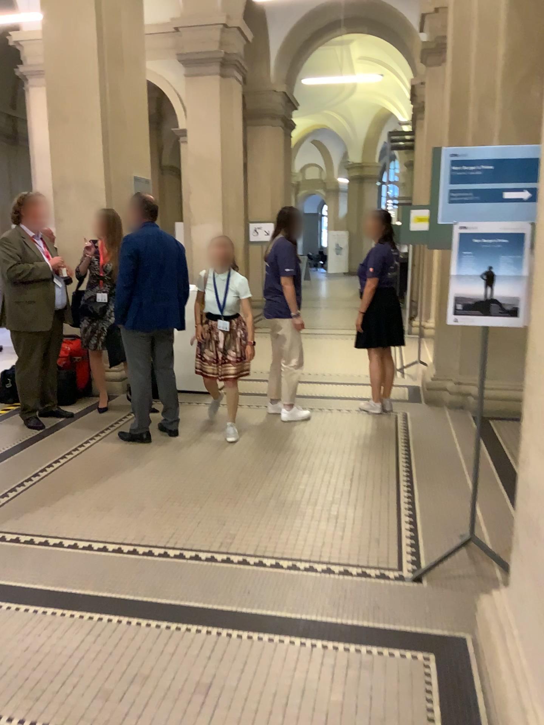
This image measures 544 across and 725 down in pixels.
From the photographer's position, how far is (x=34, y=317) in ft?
15.1

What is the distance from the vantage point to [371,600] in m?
2.45

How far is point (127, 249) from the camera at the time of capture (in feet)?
13.7

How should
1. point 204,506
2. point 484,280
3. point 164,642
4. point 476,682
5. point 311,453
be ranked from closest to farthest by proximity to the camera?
point 476,682, point 164,642, point 484,280, point 204,506, point 311,453

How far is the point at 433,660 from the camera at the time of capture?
2.10 metres

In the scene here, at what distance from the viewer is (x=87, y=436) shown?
4535mm

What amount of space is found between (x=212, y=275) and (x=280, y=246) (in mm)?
595

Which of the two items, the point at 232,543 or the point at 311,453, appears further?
the point at 311,453

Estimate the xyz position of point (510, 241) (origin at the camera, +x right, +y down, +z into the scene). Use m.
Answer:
(0.95, -0.45, 2.40)

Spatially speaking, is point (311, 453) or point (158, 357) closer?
point (311, 453)

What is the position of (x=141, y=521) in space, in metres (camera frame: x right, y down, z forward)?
(-0.67, 0.87, 3.15)

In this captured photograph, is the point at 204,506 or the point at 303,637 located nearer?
the point at 303,637

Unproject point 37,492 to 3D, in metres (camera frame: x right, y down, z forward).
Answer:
(-1.37, 0.81, 3.53)

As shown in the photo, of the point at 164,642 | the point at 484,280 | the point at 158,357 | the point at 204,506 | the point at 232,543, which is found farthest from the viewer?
the point at 158,357

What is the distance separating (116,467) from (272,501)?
1.14 m

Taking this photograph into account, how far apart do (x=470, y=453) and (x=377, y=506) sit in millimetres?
1165

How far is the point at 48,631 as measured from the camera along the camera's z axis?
2.28 meters

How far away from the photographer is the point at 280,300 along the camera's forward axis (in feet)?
15.6

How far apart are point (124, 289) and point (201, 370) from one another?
0.88 meters

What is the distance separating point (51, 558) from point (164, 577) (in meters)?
0.58

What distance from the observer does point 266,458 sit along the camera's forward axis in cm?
408

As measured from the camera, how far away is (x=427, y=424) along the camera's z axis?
15.6 feet

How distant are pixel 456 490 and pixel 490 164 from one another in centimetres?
196
